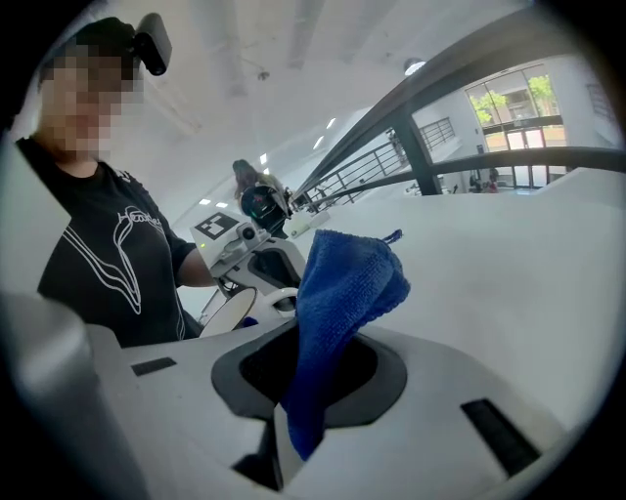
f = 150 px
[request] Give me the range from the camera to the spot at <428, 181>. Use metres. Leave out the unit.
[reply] 0.35
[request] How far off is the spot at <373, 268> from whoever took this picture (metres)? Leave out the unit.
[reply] 0.08
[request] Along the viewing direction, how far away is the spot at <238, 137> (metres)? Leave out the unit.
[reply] 2.71
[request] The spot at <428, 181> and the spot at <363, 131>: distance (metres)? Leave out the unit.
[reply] 0.29
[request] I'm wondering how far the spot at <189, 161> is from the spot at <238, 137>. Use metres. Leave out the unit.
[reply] 1.24
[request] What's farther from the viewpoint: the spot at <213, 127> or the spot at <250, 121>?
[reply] spot at <250, 121>
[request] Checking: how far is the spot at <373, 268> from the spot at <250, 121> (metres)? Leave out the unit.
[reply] 4.02
